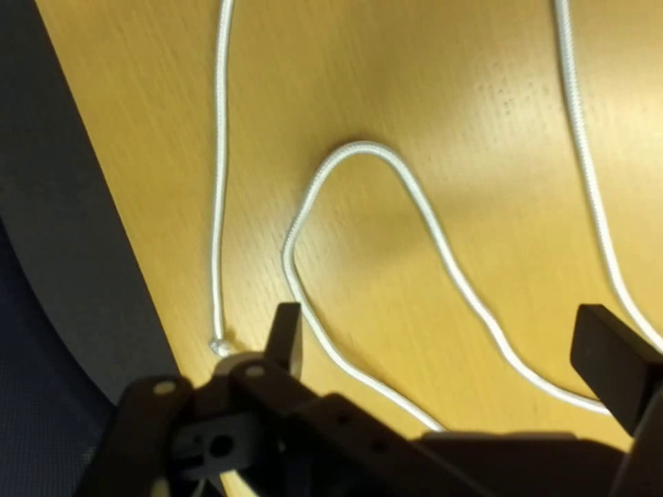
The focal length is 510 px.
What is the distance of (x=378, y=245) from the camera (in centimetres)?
29.9

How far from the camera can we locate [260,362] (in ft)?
0.389

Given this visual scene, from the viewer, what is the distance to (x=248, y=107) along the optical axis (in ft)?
0.915

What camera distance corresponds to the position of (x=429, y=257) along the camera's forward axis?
0.984 feet

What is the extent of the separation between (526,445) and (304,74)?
22.7 cm

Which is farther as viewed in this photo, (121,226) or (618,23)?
(121,226)

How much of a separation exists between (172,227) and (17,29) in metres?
0.175

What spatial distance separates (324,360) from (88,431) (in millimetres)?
223

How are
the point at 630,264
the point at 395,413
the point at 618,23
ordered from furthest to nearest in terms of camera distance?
the point at 395,413, the point at 630,264, the point at 618,23

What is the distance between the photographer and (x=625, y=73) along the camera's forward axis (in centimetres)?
26.6

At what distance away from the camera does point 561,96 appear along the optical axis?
0.887 feet

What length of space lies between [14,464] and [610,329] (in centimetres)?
37.7

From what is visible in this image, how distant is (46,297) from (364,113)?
0.305 m

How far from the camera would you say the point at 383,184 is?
28.8 cm

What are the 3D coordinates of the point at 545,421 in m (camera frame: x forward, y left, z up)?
(0.329, -0.140, -0.114)

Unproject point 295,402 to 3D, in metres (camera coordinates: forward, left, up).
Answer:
(0.101, 0.007, -0.031)

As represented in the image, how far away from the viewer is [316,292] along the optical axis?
0.309m

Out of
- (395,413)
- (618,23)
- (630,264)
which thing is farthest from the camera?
(395,413)

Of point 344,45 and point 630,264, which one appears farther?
point 630,264

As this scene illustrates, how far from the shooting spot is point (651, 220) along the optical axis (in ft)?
0.946

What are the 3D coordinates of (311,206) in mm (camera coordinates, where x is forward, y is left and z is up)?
(294, 11, 25)

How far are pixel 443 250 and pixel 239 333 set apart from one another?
0.136 meters

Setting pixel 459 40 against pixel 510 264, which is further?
pixel 510 264
